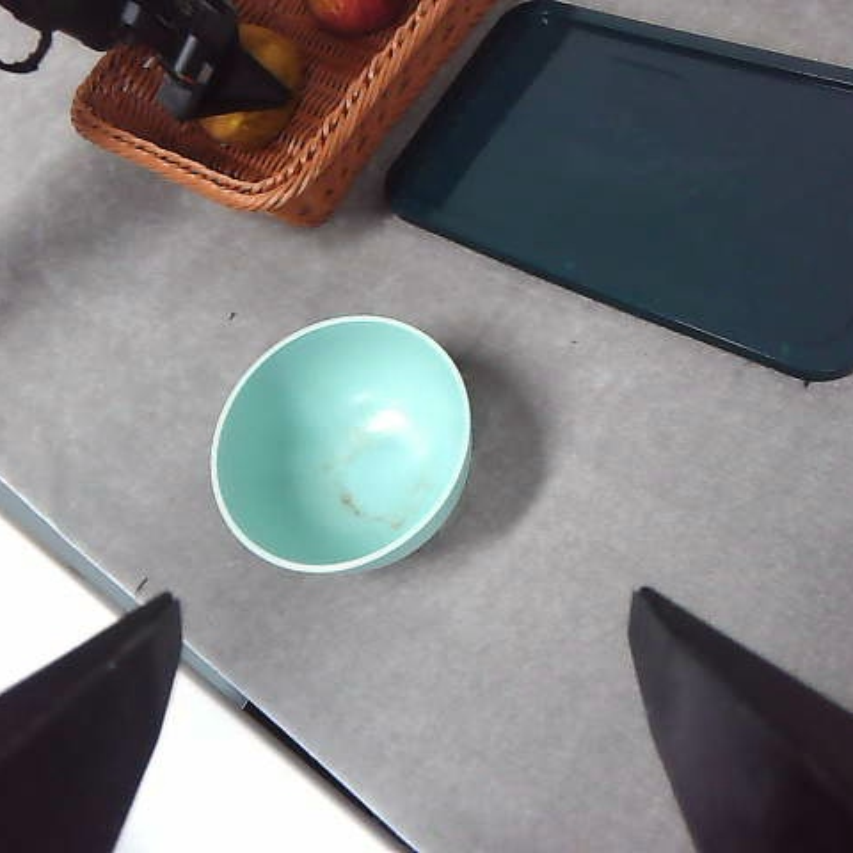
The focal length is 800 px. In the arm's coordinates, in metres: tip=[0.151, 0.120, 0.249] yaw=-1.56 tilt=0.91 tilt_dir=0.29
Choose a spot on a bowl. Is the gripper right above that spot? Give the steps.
Bowl: pixel (342, 445)
Where the gripper would land: (597, 761)
Offset right in the picture ≈ -0.110 m
Offset up in the picture ≈ 0.150 m
Picture right, in the arm's axes = (cos(yaw), sin(yaw)) = (cos(-1.56), sin(-1.56)) = (0.011, -1.000)
Picture up, in the arm's axes = (-sin(yaw), cos(yaw)) = (1.000, 0.011)
Move = offset right × picture right + offset up × picture up = -0.110 × (0.011, -1.000) + 0.150 × (1.000, 0.011) = (0.149, 0.112) m
Goal = tip + move = (0.151, 0.120) + (0.149, 0.112) = (0.300, 0.232) m
Distance to move = √(0.149² + 0.112²) = 0.186 m
Lined up (within 0.02 m)? 0.186 ≥ 0.02, so no
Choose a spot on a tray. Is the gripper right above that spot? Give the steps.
Tray: pixel (676, 180)
Where the gripper would land: (597, 761)
Offset right in the picture ≈ 0.069 m
Offset up in the picture ≈ 0.269 m
Picture right, in the arm's axes = (cos(yaw), sin(yaw)) = (cos(-1.56), sin(-1.56)) = (0.011, -1.000)
Picture up, in the arm's axes = (-sin(yaw), cos(yaw)) = (1.000, 0.011)
Move = offset right × picture right + offset up × picture up = 0.069 × (0.011, -1.000) + 0.269 × (1.000, 0.011) = (0.270, -0.066) m
Goal = tip + move = (0.151, 0.120) + (0.270, -0.066) = (0.421, 0.054) m
Distance to move = √(0.270² + (-0.066)²) = 0.278 m
Lined up (within 0.02 m)? 0.278 ≥ 0.02, so no
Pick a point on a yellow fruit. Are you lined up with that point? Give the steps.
Yellow fruit: pixel (258, 121)
Where the gripper would land: (597, 761)
Offset right in the picture ≈ -0.154 m
Offset up in the picture ≈ 0.350 m
Picture right, in the arm's axes = (cos(yaw), sin(yaw)) = (cos(-1.56), sin(-1.56)) = (0.011, -1.000)
Picture up, in the arm's axes = (-sin(yaw), cos(yaw)) = (1.000, 0.011)
Move = offset right × picture right + offset up × picture up = -0.154 × (0.011, -1.000) + 0.350 × (1.000, 0.011) = (0.348, 0.158) m
Goal = tip + move = (0.151, 0.120) + (0.348, 0.158) = (0.499, 0.278) m
Distance to move = √(0.348² + 0.158²) = 0.382 m
Lined up (within 0.02 m)? 0.382 ≥ 0.02, so no
